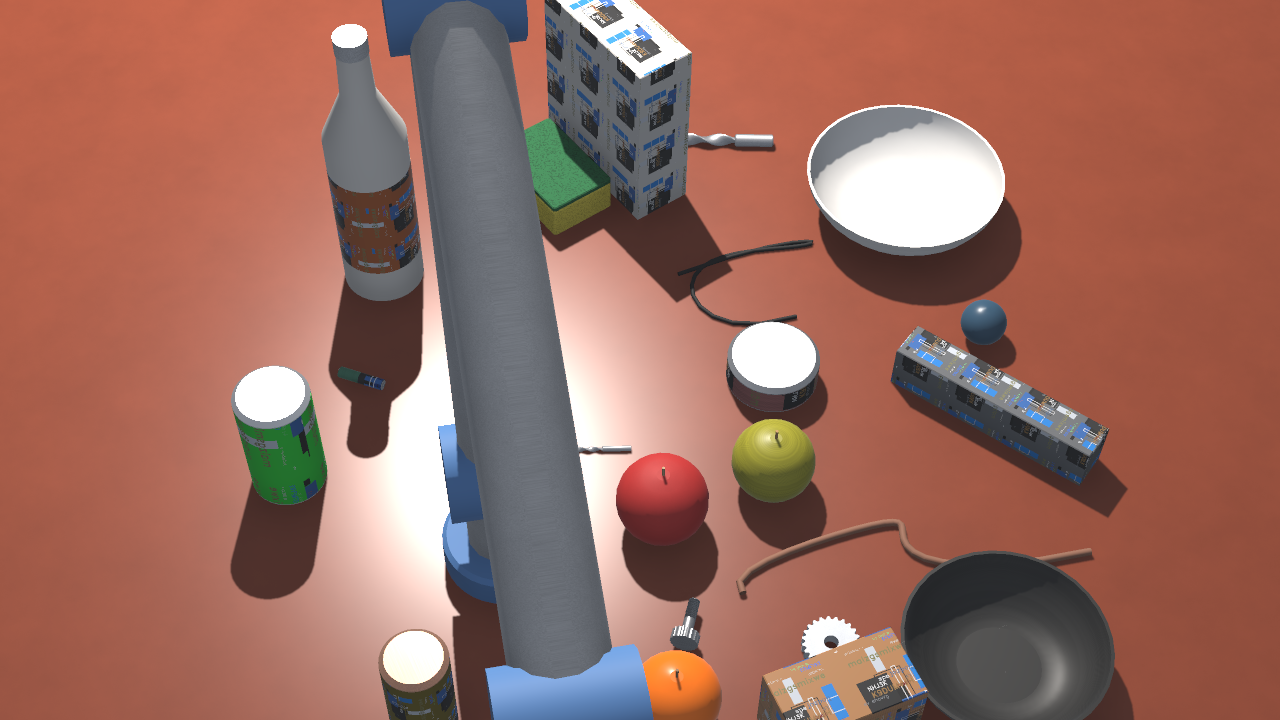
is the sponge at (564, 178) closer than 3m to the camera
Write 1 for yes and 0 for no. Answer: 1
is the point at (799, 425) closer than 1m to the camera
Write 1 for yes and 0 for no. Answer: 0
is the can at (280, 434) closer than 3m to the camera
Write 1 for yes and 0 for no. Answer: 1
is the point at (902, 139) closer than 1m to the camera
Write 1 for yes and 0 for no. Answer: 0
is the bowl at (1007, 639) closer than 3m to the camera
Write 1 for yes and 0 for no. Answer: 1
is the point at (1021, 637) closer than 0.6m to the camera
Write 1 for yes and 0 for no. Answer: 0
